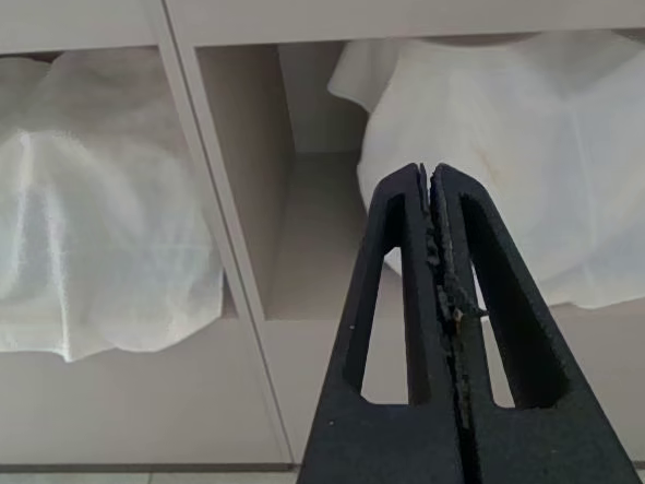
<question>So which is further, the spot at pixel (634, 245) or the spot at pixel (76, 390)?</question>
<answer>the spot at pixel (76, 390)</answer>
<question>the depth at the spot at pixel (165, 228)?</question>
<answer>about 89.9 cm</answer>
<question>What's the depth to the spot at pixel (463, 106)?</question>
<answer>about 75.7 cm</answer>
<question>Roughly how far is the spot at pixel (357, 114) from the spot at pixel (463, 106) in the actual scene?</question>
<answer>about 33.6 cm</answer>
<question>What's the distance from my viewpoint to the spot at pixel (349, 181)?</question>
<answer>about 106.3 cm</answer>
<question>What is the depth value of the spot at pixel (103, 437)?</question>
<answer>about 112.2 cm</answer>
